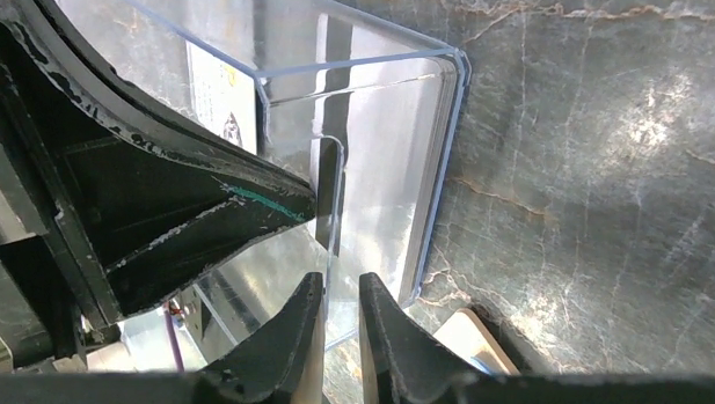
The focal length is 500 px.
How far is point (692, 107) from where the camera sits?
97 millimetres

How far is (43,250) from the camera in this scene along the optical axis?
13.2 cm

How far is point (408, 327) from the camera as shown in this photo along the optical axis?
9.8 cm

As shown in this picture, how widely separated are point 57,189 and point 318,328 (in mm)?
73

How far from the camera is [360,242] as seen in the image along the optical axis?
7.72 inches

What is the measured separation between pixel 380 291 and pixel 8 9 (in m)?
0.099

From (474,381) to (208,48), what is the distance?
0.250 metres

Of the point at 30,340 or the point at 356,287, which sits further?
the point at 356,287

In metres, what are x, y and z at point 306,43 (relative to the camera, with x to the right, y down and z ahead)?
(-0.019, -0.060, 0.193)

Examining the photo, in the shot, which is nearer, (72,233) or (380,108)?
(72,233)

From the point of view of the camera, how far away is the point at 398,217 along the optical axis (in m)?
0.175

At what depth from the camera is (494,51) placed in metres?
0.129

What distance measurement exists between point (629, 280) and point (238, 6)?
7.57 inches

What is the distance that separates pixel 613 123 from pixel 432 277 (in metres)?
0.080

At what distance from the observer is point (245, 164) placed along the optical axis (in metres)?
0.165

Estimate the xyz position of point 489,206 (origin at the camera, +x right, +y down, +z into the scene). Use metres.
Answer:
(0.037, 0.001, 0.143)

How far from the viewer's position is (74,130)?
12.4cm

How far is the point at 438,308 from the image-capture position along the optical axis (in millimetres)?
172

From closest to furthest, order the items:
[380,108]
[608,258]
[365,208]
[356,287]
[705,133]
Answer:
1. [705,133]
2. [608,258]
3. [380,108]
4. [365,208]
5. [356,287]

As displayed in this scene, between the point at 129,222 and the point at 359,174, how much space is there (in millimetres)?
80

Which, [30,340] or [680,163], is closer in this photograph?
[680,163]

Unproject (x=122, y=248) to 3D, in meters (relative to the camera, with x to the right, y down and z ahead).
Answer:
(-0.071, 0.014, 0.149)

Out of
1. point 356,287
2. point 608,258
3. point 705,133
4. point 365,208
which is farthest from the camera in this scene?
point 356,287
